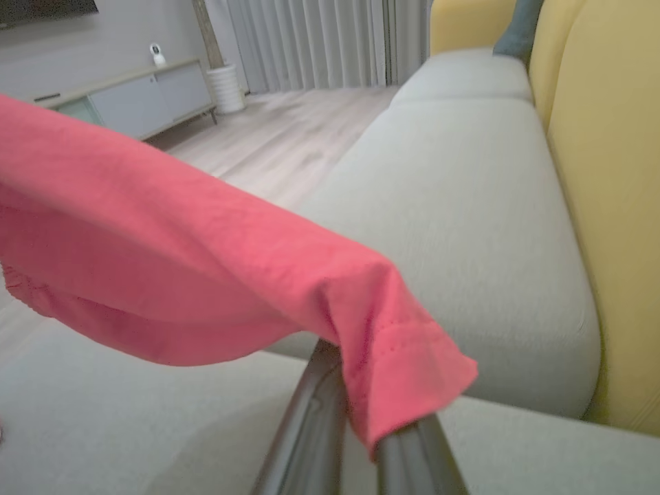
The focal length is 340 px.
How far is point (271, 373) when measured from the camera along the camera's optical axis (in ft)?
1.280

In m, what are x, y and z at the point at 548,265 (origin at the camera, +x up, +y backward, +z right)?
(-0.025, -0.472, 0.323)

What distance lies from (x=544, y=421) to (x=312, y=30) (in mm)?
3791

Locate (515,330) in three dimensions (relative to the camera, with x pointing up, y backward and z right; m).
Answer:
(-0.105, -0.405, 0.235)

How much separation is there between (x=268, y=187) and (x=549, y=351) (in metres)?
1.552

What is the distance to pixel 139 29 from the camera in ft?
8.841

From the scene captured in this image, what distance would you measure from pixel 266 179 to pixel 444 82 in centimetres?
97.2

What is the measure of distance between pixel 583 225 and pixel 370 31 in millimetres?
3187

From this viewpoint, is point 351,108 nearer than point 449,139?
No

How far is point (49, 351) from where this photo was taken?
1.611 feet

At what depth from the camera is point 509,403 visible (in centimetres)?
40.7

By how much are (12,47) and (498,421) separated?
2865 millimetres

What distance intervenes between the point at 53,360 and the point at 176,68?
2.659 metres

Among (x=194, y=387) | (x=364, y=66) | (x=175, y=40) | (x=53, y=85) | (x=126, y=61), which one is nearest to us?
(x=194, y=387)

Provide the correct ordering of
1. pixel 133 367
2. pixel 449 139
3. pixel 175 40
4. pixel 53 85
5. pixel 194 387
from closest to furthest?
pixel 194 387, pixel 133 367, pixel 449 139, pixel 53 85, pixel 175 40

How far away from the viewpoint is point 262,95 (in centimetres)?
378.0

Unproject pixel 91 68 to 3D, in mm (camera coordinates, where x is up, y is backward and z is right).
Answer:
(1186, -2408, -1576)

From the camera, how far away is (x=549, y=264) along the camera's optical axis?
0.472 meters

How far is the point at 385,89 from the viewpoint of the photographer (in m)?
3.227

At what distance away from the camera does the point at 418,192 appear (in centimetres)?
66.6

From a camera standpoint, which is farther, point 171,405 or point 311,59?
point 311,59

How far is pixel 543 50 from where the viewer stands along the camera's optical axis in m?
1.310
